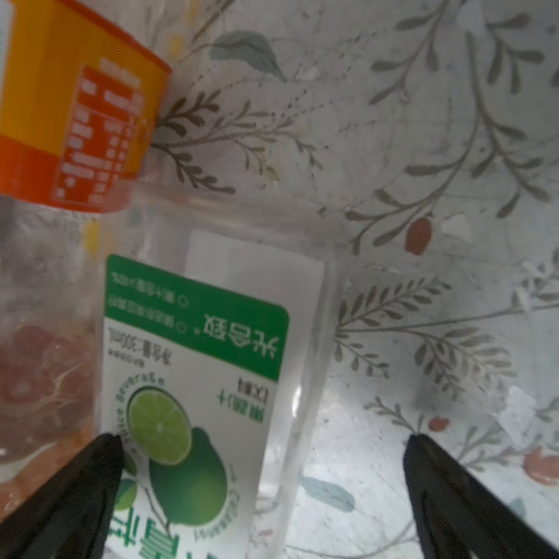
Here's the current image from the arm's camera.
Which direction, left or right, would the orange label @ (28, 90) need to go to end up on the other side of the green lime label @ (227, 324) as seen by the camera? right
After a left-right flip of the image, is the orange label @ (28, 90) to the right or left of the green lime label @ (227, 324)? right
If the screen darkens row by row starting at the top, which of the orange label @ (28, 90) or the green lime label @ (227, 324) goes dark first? the orange label
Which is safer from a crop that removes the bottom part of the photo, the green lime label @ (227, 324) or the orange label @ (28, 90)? the orange label
